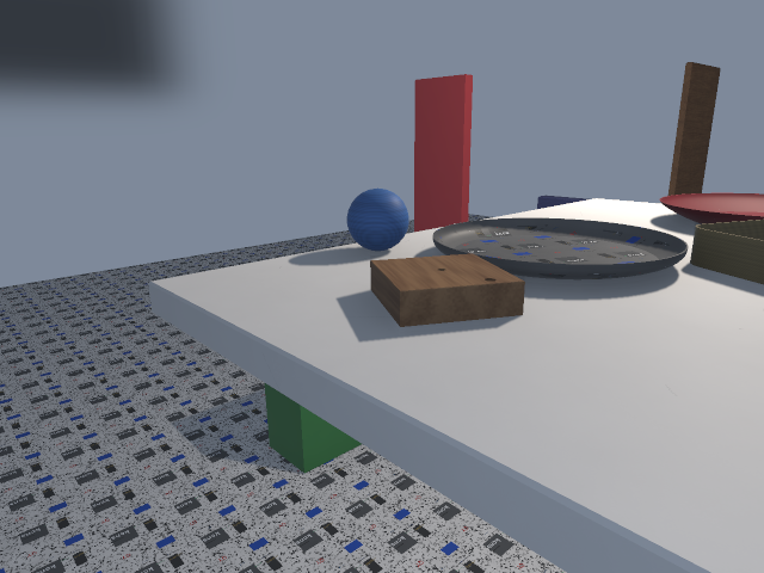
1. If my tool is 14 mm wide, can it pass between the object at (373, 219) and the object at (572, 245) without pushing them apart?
Yes.
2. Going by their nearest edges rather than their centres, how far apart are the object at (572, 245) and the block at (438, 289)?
7 mm.
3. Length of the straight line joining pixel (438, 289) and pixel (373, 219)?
204 mm.
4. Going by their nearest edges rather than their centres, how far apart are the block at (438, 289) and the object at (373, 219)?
112 mm.
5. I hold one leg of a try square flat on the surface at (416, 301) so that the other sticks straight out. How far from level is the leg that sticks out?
0 degrees.
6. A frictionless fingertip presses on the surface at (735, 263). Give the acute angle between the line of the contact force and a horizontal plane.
0 degrees.
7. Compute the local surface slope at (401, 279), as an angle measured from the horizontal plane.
0 degrees.
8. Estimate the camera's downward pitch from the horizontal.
16 degrees.
